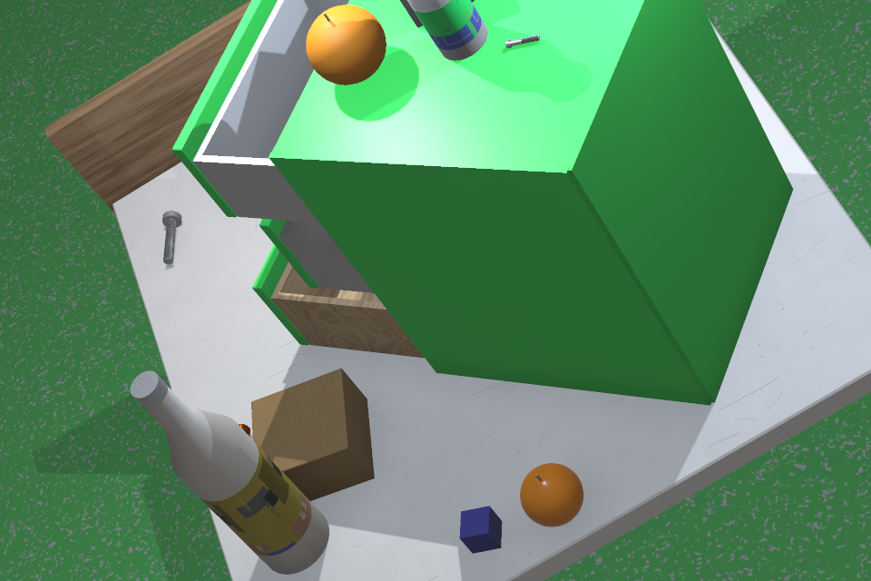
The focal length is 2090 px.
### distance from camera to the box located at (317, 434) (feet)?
7.0

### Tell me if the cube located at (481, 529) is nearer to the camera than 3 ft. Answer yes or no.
No.

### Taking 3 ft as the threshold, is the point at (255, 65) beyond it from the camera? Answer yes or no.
Yes.

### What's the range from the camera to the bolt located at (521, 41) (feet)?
6.1

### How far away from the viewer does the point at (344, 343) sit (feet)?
7.4

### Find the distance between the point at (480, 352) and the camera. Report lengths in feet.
6.9

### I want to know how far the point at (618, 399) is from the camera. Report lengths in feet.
6.8

